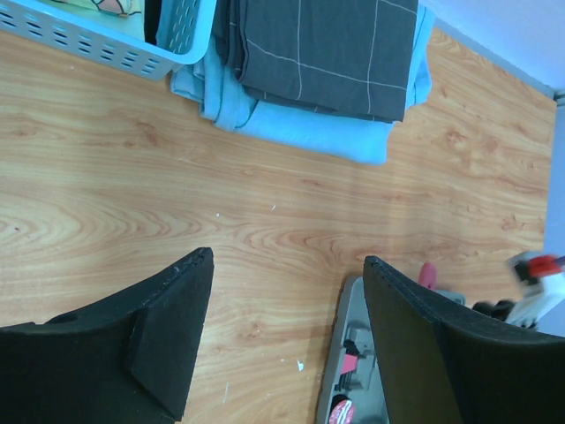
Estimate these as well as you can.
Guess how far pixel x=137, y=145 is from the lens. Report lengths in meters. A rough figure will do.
The camera is separated from pixel x=137, y=145 by 0.30 m.

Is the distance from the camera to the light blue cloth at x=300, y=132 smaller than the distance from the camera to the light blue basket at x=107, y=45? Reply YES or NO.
NO

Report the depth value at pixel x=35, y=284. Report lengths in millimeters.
The camera is separated from pixel x=35, y=284 by 267 mm.

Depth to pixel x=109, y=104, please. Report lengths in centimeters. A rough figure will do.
Seen from the camera, pixel x=109, y=104 lies at a depth of 29 cm.

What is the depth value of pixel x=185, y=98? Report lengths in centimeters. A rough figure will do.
Looking through the camera, pixel x=185, y=98 is about 32 cm away.

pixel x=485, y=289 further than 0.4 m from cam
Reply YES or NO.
YES

